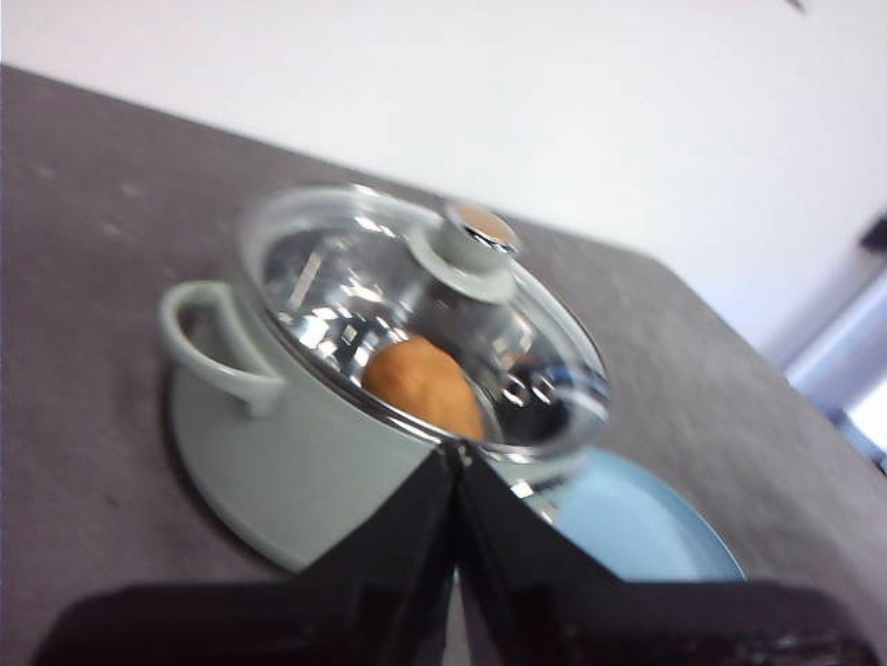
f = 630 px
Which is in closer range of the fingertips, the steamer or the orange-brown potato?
The steamer, it's closer.
